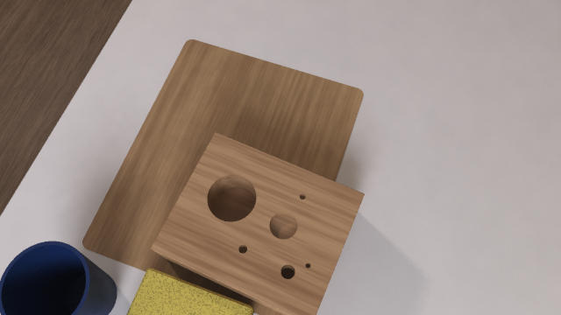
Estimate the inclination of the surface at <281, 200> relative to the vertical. ~90°
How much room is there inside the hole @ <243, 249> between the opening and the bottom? ~0.8 cm
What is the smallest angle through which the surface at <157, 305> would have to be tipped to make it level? ~0°
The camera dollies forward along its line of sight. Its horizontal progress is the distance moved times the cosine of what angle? ~68°
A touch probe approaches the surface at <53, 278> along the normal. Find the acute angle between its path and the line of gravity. ~83°
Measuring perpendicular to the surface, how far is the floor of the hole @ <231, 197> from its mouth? ~3.5 cm
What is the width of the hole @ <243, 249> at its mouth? ~0.7 cm
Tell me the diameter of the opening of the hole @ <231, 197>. ~4.3 cm
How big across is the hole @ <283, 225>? ~2.4 cm
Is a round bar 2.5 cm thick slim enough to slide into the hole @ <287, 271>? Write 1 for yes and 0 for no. 0
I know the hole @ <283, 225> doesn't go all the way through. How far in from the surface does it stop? ~0.7 cm
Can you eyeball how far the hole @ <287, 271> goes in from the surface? ~2.0 cm
